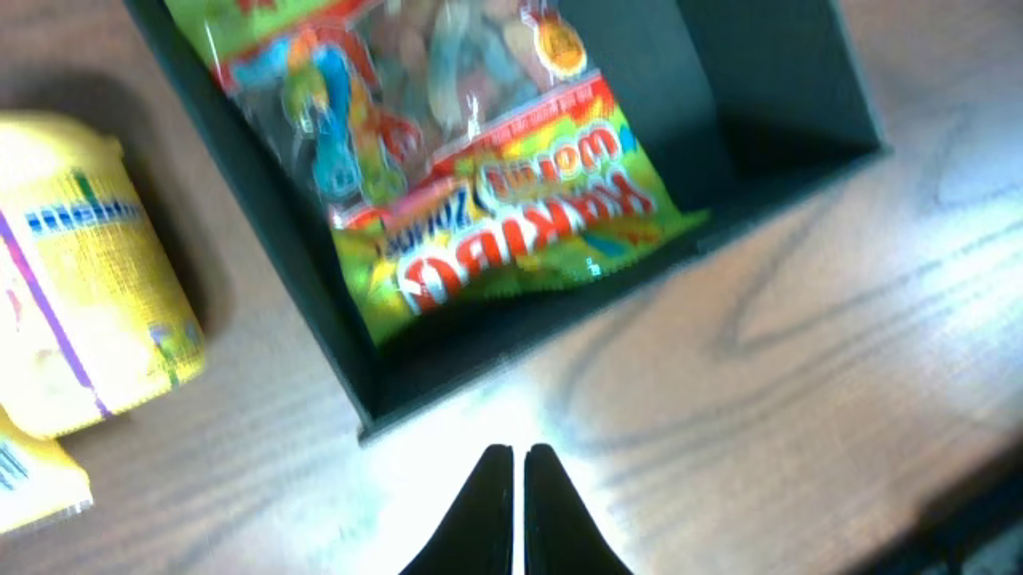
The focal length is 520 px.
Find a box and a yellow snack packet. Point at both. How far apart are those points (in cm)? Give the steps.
Box: at (729, 71), depth ≈ 22.7 cm
Yellow snack packet: at (101, 337), depth ≈ 15.4 cm
Difference across the image ≈ 24.5 cm
Depth difference = 22.7 - 15.4 = 7.3 cm
Distance = √(difference across the image² + depth difference²) = √(24.5² + 7.3²) = 25.6 cm
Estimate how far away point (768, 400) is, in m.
0.268
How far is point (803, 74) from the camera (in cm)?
19.0
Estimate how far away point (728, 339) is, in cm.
26.0
